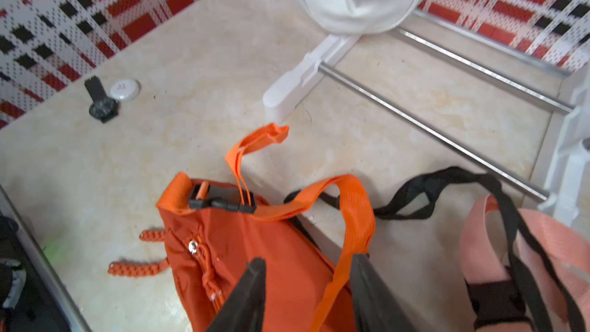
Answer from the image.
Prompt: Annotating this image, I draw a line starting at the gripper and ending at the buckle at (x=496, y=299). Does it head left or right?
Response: right

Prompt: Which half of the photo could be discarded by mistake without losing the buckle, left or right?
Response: left

